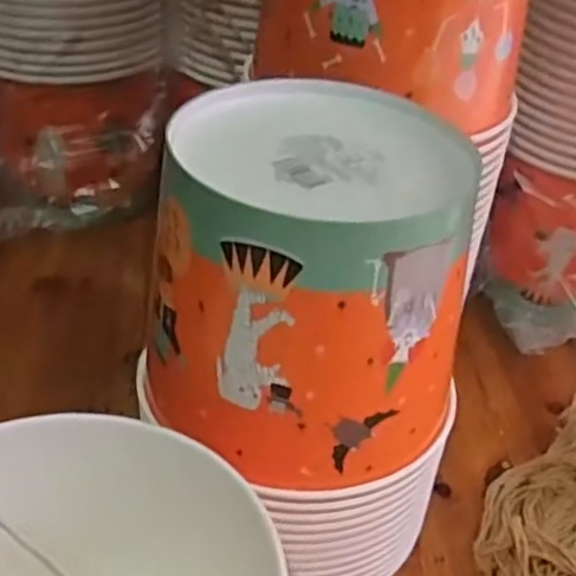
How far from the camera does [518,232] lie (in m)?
0.595

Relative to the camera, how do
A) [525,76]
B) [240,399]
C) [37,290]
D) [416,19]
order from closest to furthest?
1. [240,399]
2. [416,19]
3. [525,76]
4. [37,290]

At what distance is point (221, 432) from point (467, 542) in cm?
18.8

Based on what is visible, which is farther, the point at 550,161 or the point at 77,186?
the point at 77,186

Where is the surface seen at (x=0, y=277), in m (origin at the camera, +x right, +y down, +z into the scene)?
(-0.230, -0.007, 0.623)

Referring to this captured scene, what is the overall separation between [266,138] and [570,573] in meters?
0.275

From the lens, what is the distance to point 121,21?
598mm

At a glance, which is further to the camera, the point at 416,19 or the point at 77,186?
the point at 77,186

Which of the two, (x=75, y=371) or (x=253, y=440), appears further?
(x=75, y=371)

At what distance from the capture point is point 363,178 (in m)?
0.331

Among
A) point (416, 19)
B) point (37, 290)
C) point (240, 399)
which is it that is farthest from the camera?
point (37, 290)

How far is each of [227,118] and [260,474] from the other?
0.520 ft

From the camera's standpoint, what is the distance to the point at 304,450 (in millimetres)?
331

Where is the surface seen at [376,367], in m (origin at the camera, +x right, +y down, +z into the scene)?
(0.037, 0.033, 0.314)

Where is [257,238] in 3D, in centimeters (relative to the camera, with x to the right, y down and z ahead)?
(-1.1, -1.8, 28.8)

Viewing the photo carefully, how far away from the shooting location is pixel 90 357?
550 mm

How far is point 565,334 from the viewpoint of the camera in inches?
23.37

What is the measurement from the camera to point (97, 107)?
61.8cm

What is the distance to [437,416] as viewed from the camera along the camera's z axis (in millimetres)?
363

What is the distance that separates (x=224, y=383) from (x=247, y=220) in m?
0.075

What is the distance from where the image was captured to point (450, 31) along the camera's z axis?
394mm

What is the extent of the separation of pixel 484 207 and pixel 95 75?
312mm
